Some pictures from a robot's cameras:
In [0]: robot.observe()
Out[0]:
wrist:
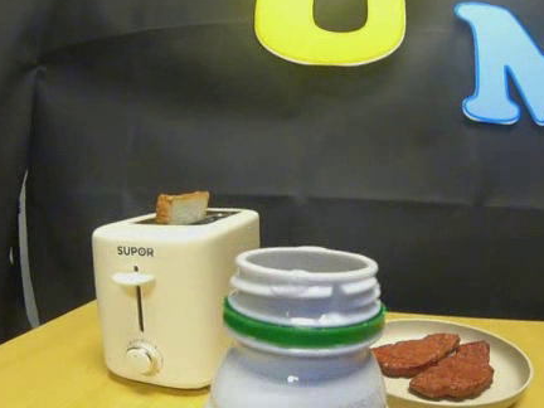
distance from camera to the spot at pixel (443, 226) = 0.64 m
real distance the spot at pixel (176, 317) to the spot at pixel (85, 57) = 0.71 m
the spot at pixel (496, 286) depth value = 0.62 m
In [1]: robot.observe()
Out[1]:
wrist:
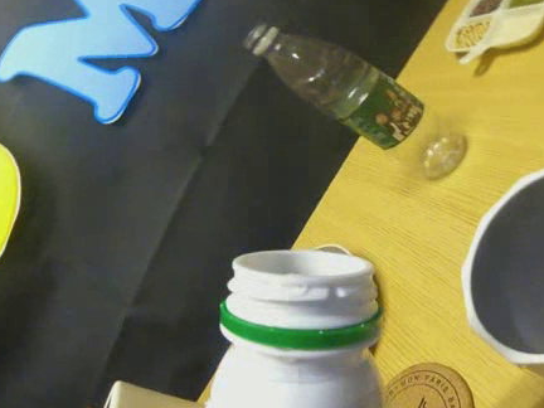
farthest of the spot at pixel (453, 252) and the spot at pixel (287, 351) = The spot at pixel (453, 252)
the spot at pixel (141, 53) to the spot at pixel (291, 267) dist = 0.66 m
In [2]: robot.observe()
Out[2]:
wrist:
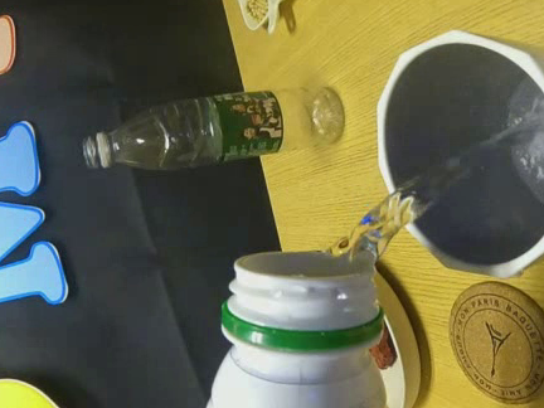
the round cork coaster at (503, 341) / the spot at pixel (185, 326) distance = 0.52 m
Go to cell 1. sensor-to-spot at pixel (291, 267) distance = 0.11 m
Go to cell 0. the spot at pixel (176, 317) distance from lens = 0.33 m
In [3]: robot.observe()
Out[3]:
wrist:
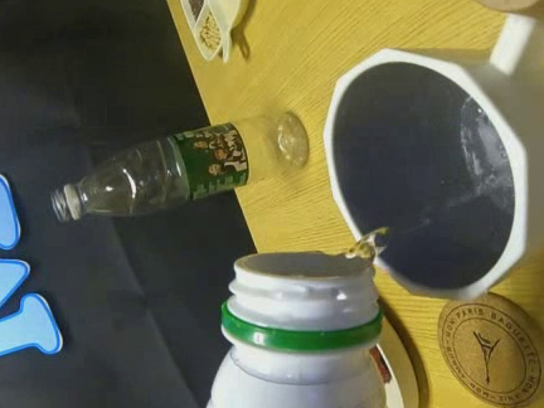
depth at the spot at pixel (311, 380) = 0.09 m
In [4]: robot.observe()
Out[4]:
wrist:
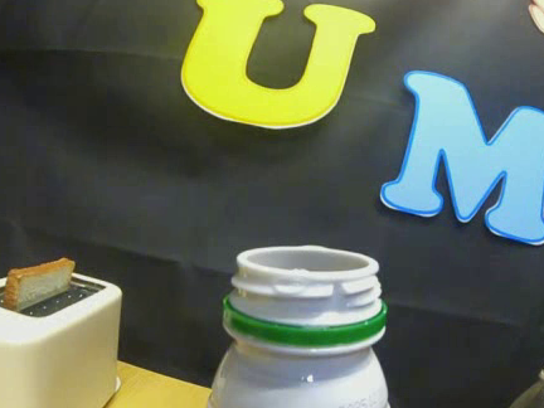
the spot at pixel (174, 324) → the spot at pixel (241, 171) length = 0.30 m
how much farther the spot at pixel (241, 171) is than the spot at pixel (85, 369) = 0.29 m
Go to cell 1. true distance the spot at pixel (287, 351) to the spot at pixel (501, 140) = 0.32 m
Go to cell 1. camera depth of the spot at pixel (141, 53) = 0.64 m
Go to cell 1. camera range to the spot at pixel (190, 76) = 0.65 m
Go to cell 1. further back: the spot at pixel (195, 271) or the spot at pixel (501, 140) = The spot at pixel (195, 271)
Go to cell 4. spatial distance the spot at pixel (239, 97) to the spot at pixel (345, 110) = 0.17 m
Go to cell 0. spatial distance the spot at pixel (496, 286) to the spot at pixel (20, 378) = 0.72 m
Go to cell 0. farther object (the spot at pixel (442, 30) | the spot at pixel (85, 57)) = The spot at pixel (85, 57)
